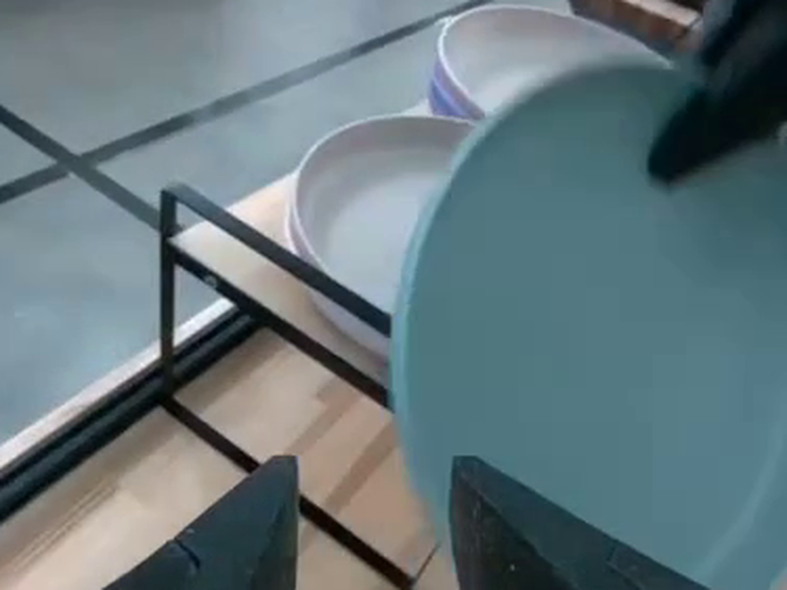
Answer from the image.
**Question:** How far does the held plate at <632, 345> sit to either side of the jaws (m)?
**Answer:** 0.099 m right

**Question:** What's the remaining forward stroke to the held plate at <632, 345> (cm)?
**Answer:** 13.0 cm

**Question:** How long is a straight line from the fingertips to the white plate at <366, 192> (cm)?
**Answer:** 31.6 cm

